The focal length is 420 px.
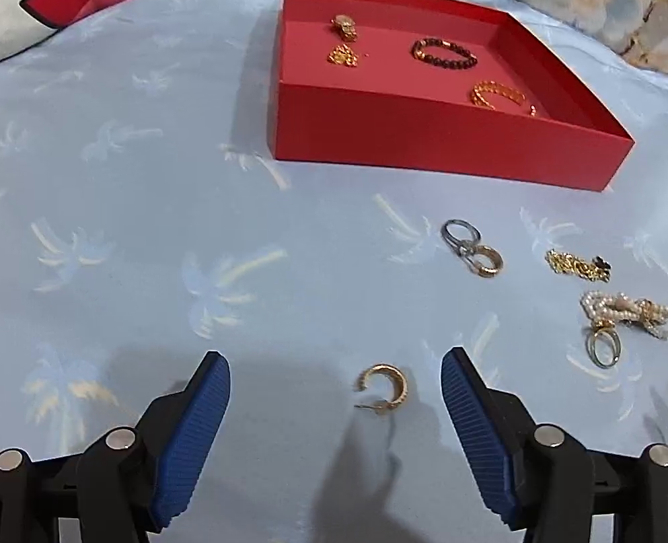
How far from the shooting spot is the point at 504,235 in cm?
21.1

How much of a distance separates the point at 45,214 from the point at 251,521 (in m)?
0.173

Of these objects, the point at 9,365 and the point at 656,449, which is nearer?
the point at 656,449

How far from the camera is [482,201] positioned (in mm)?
226

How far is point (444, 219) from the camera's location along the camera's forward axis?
0.212m

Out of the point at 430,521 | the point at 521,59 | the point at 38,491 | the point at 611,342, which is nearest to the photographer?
the point at 38,491

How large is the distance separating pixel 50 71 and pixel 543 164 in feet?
1.298

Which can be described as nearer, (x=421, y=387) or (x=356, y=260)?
(x=421, y=387)

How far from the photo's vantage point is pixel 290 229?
191 millimetres

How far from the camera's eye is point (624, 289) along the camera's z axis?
20.1cm

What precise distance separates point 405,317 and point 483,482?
0.095 metres

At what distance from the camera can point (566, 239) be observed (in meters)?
0.218

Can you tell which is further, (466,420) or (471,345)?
(471,345)

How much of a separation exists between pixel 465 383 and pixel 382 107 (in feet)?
0.490

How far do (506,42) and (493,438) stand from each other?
0.426m

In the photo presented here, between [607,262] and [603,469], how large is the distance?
0.187 metres

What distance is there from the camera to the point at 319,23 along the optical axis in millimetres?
361

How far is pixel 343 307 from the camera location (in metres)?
0.169

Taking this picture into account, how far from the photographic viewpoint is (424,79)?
0.313 metres

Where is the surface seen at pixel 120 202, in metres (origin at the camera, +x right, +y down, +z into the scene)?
(-0.107, -0.033, 0.186)

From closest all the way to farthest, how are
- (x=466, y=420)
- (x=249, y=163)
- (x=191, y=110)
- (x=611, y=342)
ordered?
(x=466, y=420) < (x=611, y=342) < (x=249, y=163) < (x=191, y=110)

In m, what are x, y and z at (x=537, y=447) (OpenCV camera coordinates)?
(0.041, 0.036, 0.071)

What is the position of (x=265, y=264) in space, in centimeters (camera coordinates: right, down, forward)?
(-2.9, -0.3, 17.7)
